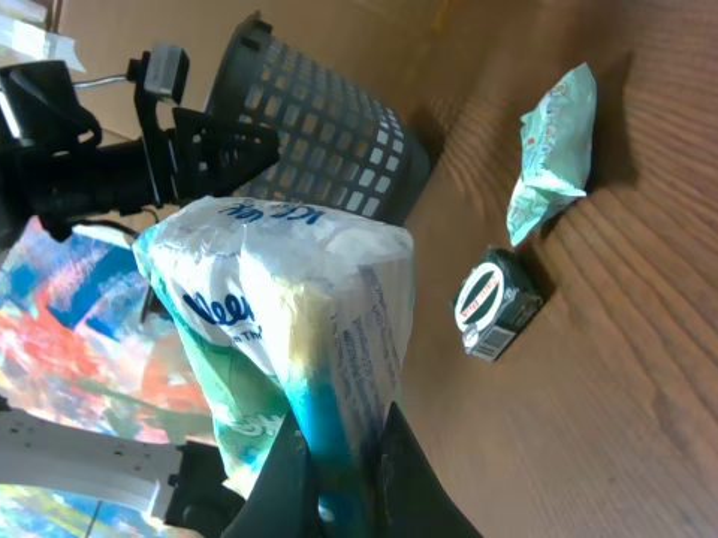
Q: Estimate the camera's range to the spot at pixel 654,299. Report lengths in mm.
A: Looks like 260 mm.
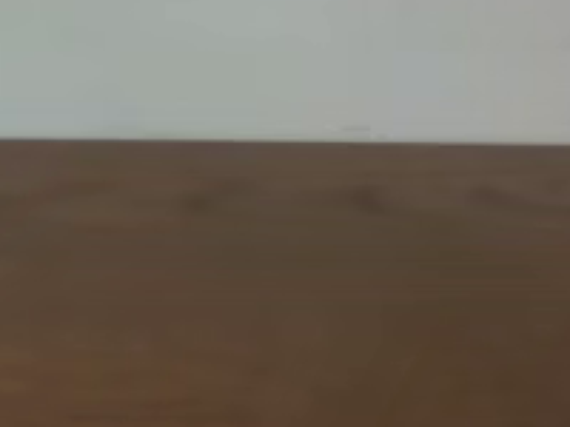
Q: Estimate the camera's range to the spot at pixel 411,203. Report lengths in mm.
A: Looks like 558 mm.
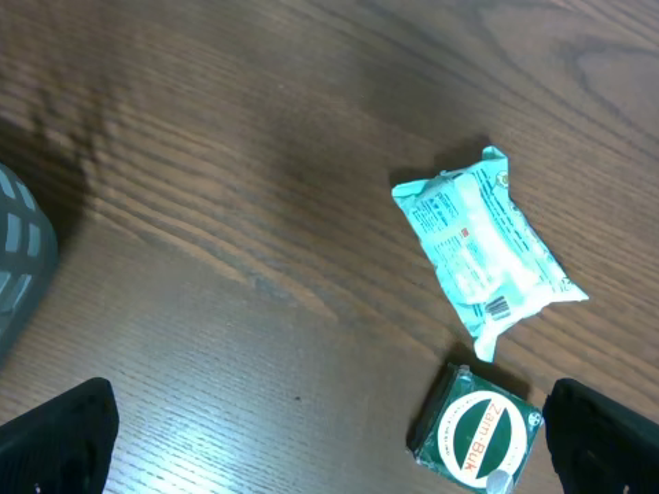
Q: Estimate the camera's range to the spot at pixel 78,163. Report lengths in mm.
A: Looks like 292 mm.
